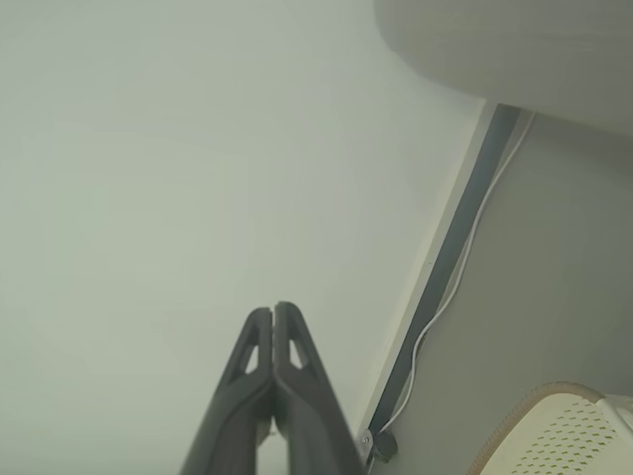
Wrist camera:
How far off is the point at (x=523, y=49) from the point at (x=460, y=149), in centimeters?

roughly 51.7 centimeters

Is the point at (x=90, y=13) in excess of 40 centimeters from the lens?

Yes.

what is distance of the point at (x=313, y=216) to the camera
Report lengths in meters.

The point at (x=313, y=216) sits about 0.729 meters away.

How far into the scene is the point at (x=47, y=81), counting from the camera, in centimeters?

It's about 52.8 centimeters away.

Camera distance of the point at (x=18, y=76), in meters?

The point at (x=18, y=76) sits about 0.514 meters away.

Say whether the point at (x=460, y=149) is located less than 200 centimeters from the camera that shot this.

Yes.

